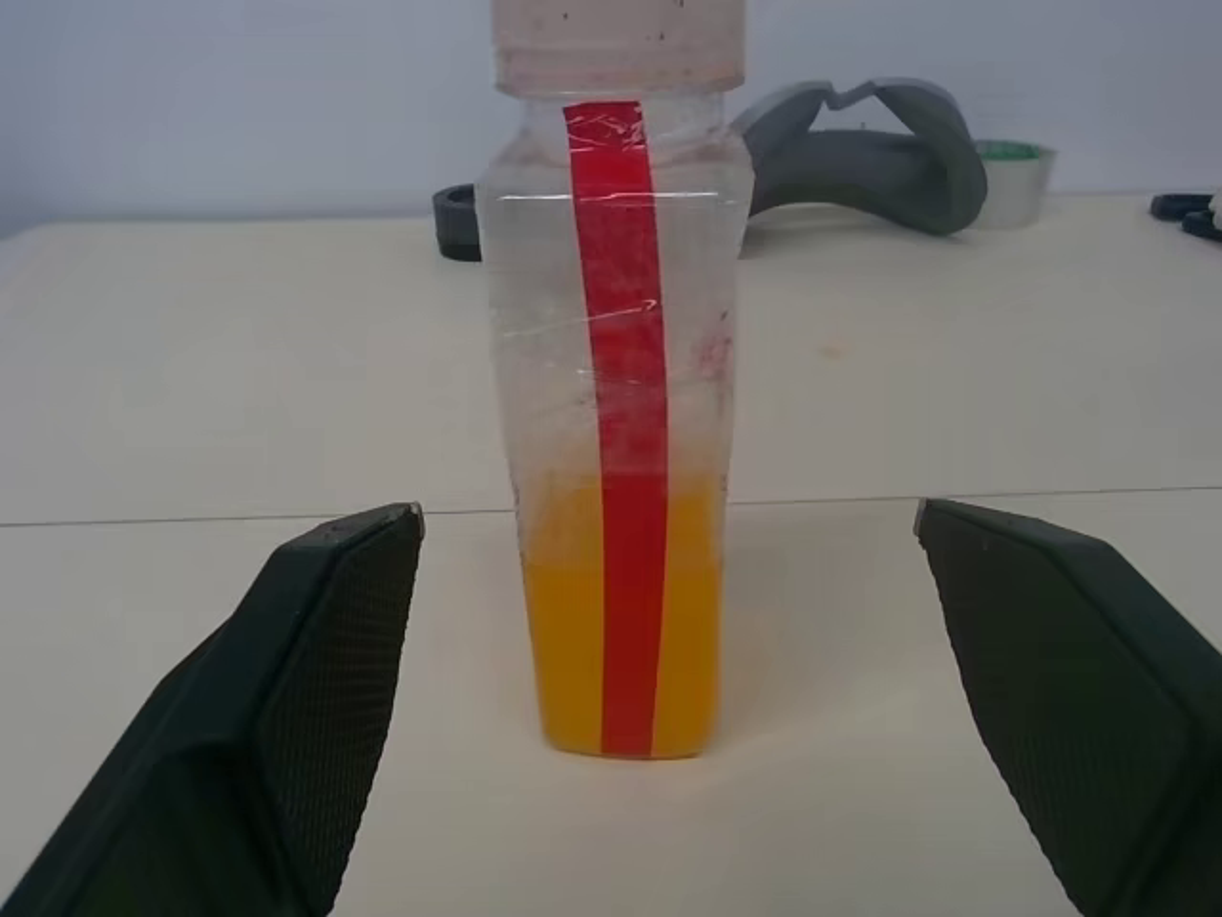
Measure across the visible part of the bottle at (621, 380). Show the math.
Actual size ~ 4.1 cm
Edge pixels: (495, 380), (734, 380)
Apparent size = 734 - 495 = 239 px
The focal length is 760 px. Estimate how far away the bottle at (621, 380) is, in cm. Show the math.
Distance from the camera = focal length * actual size / apparent size = 760 * 4.1 / 239 = 13.0 cm
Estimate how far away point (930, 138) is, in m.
0.456
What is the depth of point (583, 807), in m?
0.169
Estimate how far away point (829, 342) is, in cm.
37.5
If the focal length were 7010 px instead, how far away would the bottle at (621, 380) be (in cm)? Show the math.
Distance from the camera = focal length * actual size / apparent size = 7010 * 4.1 / 239 = 120.3 cm
